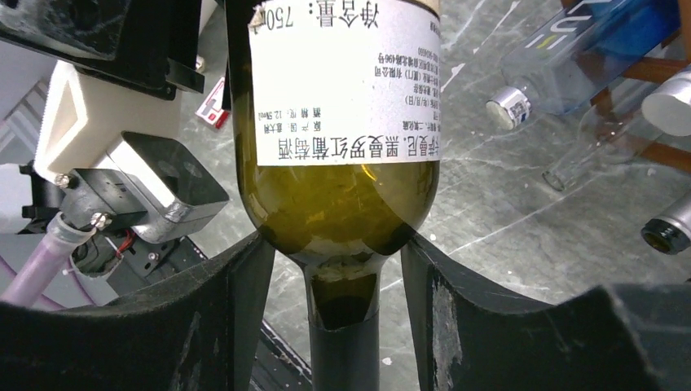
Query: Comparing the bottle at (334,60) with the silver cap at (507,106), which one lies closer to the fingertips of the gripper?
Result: The bottle.
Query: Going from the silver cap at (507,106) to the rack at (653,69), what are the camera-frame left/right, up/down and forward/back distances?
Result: 13.0 cm right, 3.3 cm up and 0.3 cm forward.
